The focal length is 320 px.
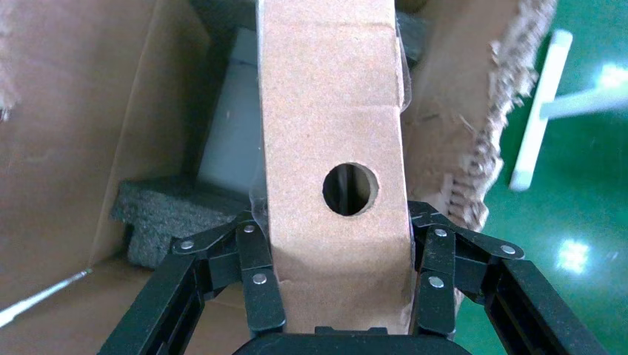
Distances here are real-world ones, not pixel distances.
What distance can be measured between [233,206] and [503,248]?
0.35m

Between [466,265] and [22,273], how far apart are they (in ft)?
1.04

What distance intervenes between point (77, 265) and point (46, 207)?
8.9 centimetres

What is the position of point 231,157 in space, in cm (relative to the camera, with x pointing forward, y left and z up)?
(44.8, 11.8, 3.2)

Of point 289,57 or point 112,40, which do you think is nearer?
point 289,57

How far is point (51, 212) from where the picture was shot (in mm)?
261

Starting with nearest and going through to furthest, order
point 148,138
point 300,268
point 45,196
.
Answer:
point 300,268 < point 45,196 < point 148,138

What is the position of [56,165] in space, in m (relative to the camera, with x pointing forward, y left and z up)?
(0.251, 0.204, 0.012)

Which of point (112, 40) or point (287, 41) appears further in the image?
point (112, 40)

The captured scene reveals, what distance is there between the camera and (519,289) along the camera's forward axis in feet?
0.30

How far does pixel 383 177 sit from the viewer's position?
11.7cm

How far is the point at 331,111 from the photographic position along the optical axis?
0.382 feet

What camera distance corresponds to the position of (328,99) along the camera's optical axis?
11.7 centimetres

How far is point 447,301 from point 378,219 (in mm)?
39

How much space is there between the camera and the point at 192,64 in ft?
1.37

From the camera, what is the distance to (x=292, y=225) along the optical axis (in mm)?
114

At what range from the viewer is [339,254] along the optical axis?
0.380ft

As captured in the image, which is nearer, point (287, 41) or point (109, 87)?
point (287, 41)

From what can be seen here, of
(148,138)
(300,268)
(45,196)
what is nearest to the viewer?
(300,268)

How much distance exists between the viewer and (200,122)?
0.45 metres

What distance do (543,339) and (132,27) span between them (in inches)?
14.06

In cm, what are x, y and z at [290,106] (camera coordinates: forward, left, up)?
(11.6, 0.9, 2.7)

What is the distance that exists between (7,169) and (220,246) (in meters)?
0.20
